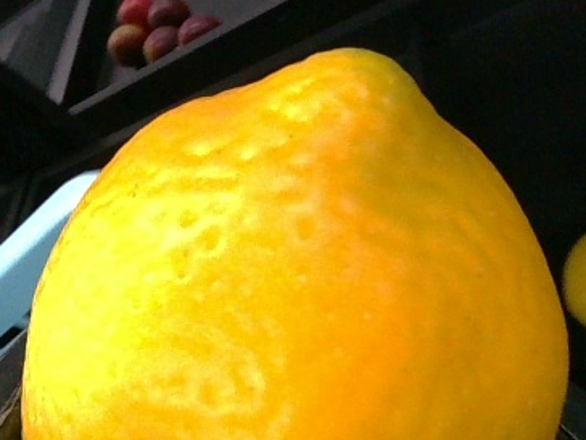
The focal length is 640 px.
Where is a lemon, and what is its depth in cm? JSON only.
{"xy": [293, 316], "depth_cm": 5.8}
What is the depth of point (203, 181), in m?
0.066
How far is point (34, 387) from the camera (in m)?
0.069
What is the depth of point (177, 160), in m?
0.069
